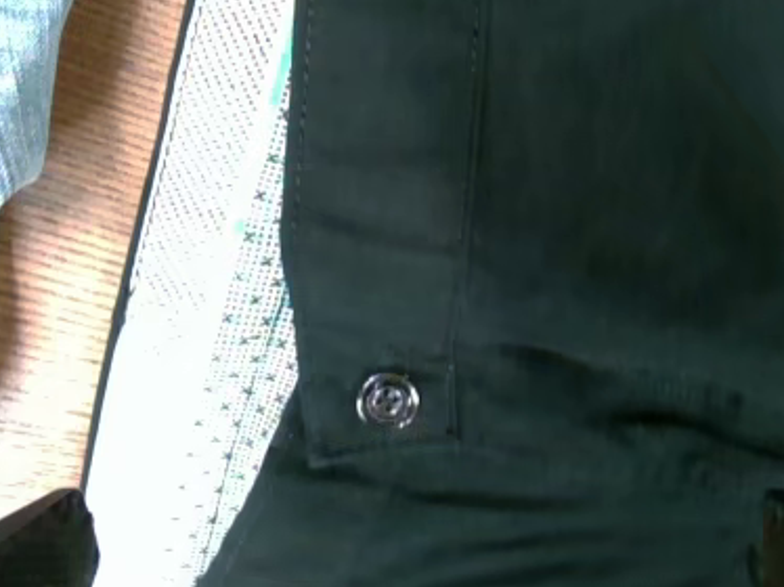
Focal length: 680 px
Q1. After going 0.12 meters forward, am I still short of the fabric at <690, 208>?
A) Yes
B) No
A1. B

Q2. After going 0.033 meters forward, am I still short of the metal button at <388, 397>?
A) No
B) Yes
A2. B

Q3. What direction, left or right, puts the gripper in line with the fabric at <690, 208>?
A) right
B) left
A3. A

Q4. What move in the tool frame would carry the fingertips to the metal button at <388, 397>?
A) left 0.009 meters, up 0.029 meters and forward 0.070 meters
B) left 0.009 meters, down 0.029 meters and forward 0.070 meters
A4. B

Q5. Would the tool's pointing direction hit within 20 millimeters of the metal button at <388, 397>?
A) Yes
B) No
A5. B

